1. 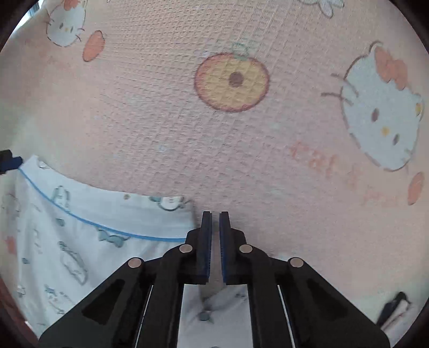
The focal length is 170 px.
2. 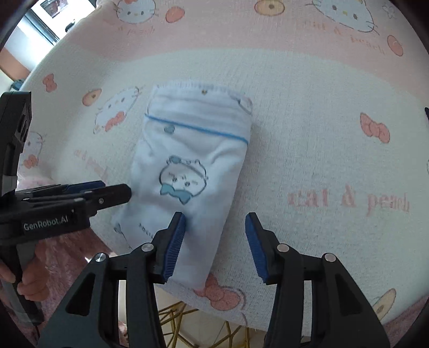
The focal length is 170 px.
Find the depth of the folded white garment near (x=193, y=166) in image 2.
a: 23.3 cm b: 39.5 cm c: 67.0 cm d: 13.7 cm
d
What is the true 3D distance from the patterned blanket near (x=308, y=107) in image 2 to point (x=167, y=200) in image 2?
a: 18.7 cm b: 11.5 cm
a
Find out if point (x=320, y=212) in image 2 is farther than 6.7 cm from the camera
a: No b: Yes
b
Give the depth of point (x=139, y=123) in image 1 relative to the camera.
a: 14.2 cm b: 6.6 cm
a
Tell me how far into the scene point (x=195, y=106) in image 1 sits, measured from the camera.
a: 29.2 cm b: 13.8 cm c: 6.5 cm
b
